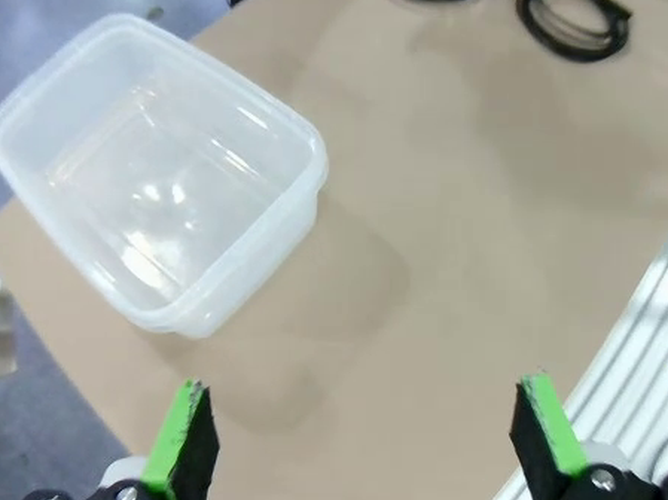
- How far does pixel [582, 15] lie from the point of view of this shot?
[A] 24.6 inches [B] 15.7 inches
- A
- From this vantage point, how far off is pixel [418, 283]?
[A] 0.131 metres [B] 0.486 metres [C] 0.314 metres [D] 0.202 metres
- B
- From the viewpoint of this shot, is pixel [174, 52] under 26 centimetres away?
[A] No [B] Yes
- A
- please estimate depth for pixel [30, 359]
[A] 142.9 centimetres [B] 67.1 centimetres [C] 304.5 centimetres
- A
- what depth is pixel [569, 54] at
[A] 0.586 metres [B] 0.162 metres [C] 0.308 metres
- A
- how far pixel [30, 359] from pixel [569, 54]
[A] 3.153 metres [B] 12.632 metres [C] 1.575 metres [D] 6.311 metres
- C
